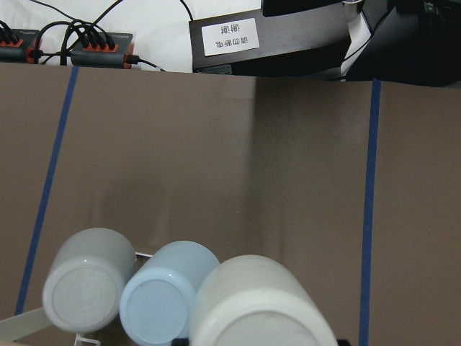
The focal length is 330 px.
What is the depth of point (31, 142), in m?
0.444
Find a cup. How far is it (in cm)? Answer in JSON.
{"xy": [94, 264], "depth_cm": 24.4}
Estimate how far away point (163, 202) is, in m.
0.410
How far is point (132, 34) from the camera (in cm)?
56.4
